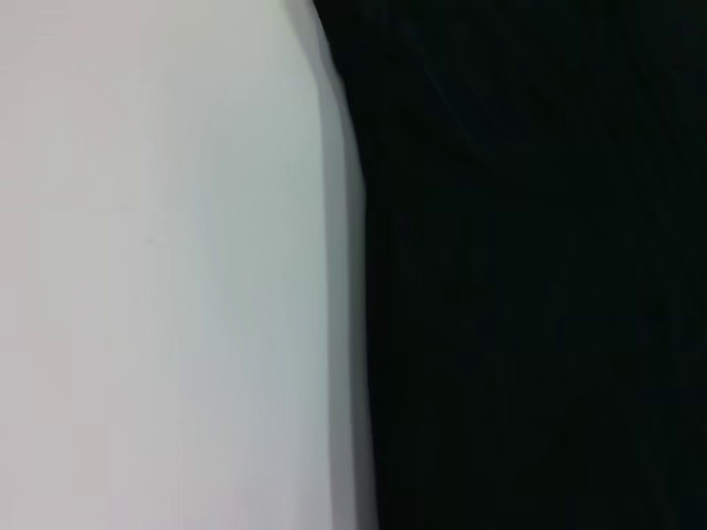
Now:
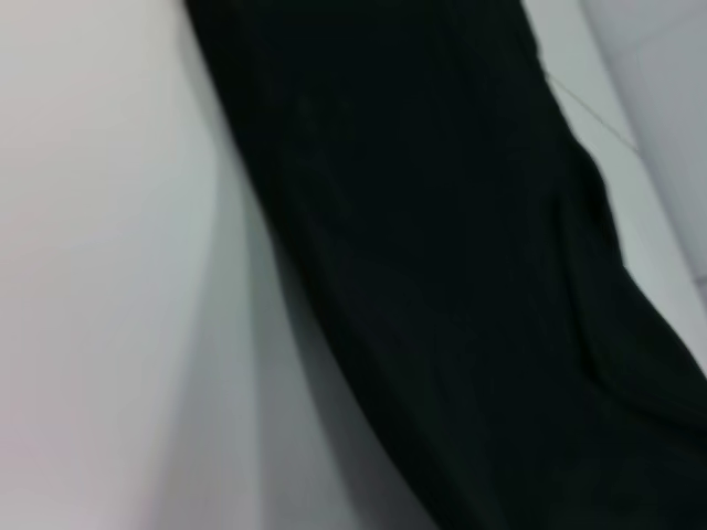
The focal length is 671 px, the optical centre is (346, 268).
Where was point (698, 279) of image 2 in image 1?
out of view
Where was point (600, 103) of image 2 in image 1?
out of view
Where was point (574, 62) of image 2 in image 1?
out of view
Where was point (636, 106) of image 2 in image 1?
out of view
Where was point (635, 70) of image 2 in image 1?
out of view
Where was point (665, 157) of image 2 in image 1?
out of view
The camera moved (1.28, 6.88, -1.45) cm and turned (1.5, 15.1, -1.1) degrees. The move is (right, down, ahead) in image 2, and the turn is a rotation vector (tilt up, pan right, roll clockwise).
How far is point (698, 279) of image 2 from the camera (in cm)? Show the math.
Same point in image 1: out of view, so can't triangulate
Depth by eye ≈ 90.7 cm
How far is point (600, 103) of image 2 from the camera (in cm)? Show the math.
Same point in image 1: out of view, so can't triangulate
Depth by eye ≈ 85.7 cm
